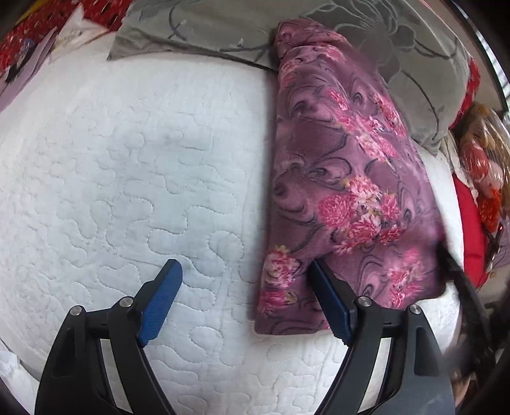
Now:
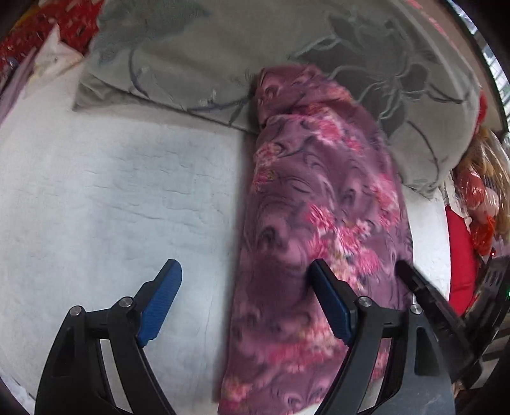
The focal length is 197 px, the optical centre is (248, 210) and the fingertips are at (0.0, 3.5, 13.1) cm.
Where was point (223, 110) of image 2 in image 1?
[250, 51]
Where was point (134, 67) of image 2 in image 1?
[173, 21]
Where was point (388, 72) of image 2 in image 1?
[379, 30]
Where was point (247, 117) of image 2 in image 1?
[269, 57]
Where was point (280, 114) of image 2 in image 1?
[296, 46]
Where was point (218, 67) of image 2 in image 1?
[245, 21]
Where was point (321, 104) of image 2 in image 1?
[326, 43]
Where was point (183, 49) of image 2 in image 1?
[215, 8]
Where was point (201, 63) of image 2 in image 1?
[231, 17]
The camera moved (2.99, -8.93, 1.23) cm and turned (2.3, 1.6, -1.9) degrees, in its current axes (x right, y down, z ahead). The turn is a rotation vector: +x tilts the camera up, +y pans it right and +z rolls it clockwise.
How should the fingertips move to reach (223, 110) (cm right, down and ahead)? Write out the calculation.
Same point in image 1: (250, 51)
Lens distortion: too large to triangulate
Depth ≈ 18.0 cm
Right of the camera ≈ -2.5 cm
Down from the camera ≈ -10.1 cm
From the fingertips = (right, down, depth) − fingertips = (-2.5, -10.1, 18.0) − (0.0, 3.5, 13.1) = (-2.5, -13.6, 4.9) cm
Would closing now pinch that exact spot? no
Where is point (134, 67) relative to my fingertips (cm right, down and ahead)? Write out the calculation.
Same point in image 1: (173, 21)
Lens distortion: too large to triangulate
Depth ≈ 14.4 cm
Right of the camera ≈ -12.4 cm
Down from the camera ≈ -15.4 cm
From the fingertips = (right, down, depth) − fingertips = (-12.4, -15.4, 14.4) − (0.0, 3.5, 13.1) = (-12.4, -18.9, 1.3) cm
Would closing now pinch that exact spot? no
